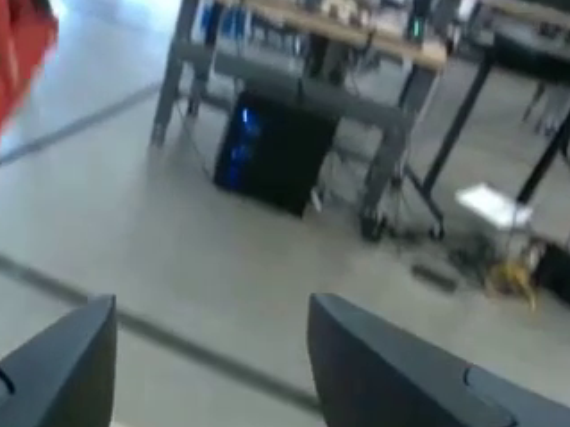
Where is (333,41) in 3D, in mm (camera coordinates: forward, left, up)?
(2852, -213, 808)

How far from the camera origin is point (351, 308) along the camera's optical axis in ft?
0.329

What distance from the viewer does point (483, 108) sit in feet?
17.127

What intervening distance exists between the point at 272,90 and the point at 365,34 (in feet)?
1.455

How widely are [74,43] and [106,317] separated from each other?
14.315 ft

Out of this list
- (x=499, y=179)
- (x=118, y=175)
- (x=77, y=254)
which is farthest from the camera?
(x=499, y=179)

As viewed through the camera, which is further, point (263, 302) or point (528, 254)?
point (528, 254)

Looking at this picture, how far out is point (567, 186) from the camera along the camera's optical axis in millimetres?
4150

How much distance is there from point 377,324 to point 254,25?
10.239 ft

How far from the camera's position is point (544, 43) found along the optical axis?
8.940 ft

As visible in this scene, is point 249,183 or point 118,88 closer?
point 249,183

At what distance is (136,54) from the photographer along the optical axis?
13.781 ft

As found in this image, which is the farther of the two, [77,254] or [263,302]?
[263,302]

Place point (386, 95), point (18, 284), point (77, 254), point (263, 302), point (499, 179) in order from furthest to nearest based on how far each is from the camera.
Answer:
1. point (499, 179)
2. point (386, 95)
3. point (263, 302)
4. point (77, 254)
5. point (18, 284)

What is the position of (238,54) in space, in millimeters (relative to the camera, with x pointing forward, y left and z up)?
(2763, 226, 748)

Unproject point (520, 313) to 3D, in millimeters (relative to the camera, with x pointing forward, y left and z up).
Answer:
(2642, -959, -419)

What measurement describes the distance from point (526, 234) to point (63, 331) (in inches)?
123.78

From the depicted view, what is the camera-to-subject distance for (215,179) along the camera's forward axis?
277.1 cm

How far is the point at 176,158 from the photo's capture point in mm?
2909

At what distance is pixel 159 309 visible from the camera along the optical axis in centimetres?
185.7

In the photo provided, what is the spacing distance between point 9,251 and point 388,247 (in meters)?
1.675

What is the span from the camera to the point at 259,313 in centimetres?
202.6

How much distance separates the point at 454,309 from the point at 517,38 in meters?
1.208
